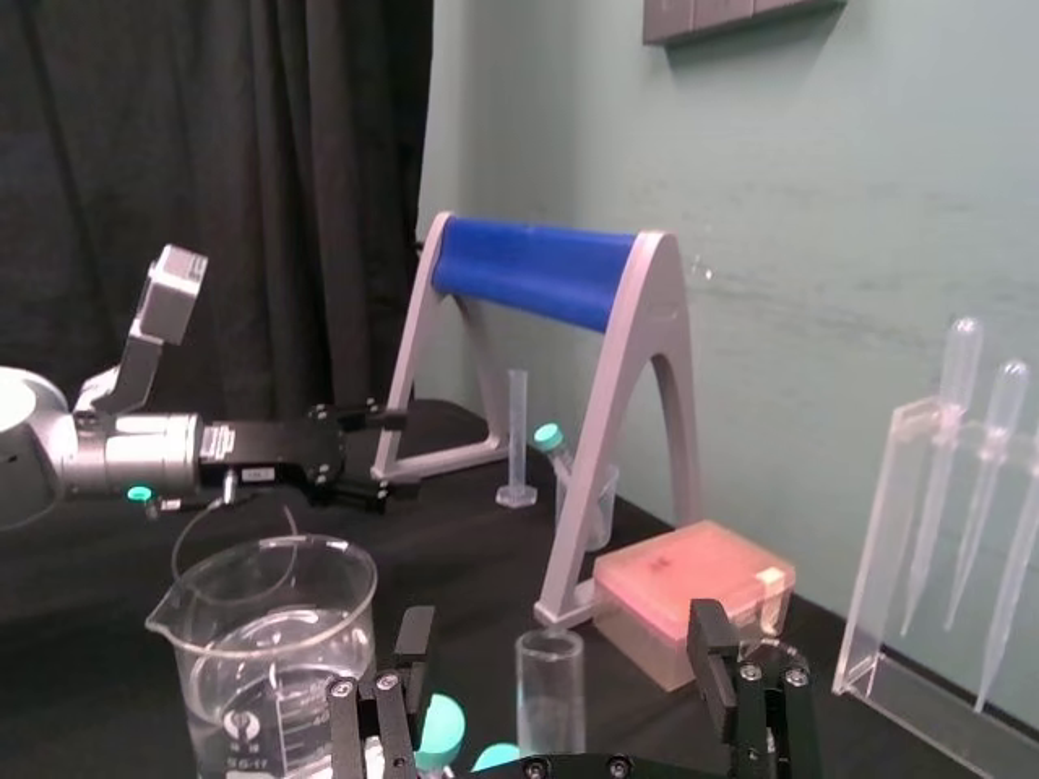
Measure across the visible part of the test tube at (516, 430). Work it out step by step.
Actual span ≈ 13.5 cm
Endpoints: (516, 370), (516, 507)
Span in the image = 507 - 370 = 137 px
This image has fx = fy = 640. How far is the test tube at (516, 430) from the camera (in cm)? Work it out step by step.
Depth = focal length × actual span / span in the image = 640 × 13.5 / 137 = 63.1 cm
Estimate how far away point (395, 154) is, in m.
0.981
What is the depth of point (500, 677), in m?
0.408
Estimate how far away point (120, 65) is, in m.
1.028
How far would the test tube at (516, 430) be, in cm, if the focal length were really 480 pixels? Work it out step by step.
Depth = focal length × actual span / span in the image = 480 × 13.5 / 137 = 47.3 cm
